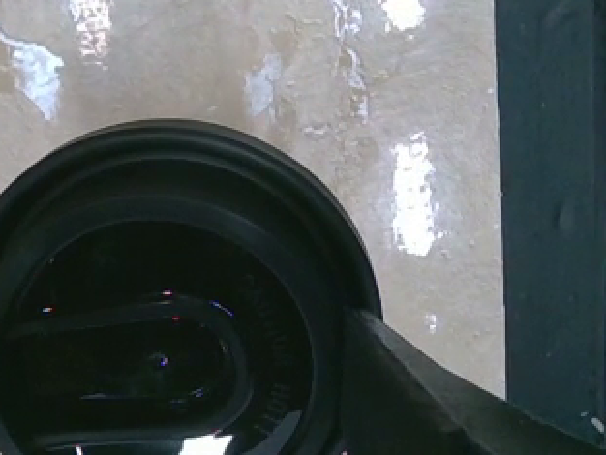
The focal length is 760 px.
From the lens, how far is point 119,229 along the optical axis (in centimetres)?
13.3

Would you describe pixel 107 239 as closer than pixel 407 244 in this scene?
Yes

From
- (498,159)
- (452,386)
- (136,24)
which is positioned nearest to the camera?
(452,386)

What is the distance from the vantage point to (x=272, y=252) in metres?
0.134

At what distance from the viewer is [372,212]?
248 millimetres

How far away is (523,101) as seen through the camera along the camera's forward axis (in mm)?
243

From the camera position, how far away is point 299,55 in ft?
0.760

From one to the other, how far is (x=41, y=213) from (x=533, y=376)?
19.3 centimetres

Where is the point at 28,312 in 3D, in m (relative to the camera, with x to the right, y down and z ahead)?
(-0.051, 0.016, 0.135)

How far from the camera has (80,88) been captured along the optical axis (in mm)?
227

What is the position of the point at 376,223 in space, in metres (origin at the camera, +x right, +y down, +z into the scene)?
(0.023, -0.001, 0.249)

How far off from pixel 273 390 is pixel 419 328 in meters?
0.127

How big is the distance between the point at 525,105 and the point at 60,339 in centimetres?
16.6

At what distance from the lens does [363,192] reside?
24.6cm

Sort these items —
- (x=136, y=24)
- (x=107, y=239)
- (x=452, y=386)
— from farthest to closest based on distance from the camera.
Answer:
(x=136, y=24)
(x=107, y=239)
(x=452, y=386)

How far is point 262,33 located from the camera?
0.750 feet

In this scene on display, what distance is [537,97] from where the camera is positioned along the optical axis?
24.3 cm

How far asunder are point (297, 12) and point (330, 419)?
130 mm

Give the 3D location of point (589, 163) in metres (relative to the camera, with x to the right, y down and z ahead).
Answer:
(0.089, -0.020, 0.250)

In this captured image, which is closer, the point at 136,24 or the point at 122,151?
the point at 122,151

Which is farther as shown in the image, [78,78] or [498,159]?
[498,159]

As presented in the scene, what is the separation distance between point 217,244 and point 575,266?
0.162m

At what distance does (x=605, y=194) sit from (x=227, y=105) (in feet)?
0.404
